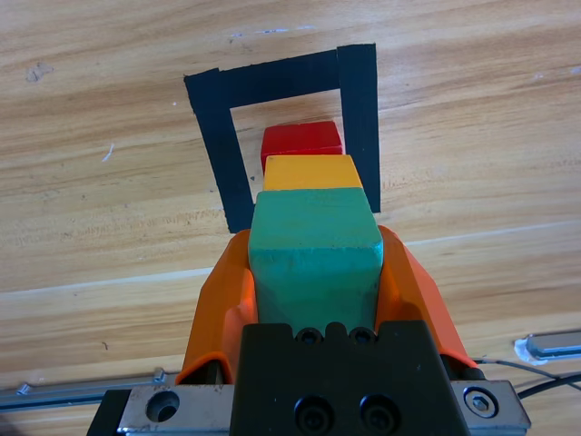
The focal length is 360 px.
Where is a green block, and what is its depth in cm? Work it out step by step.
Position in the image: (315, 245)
Endpoints: (250, 263), (382, 258)
Size in pixels = √((382 − 250)² + (263 − 258)²) = 132 px
True size ≈ 4.1 cm
Depth = focal length × true size ÷ size in pixels = 360 × 4.1 ÷ 132 = 11.2 cm
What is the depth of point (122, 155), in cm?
21.5
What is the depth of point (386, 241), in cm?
12.2
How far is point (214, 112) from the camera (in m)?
0.201
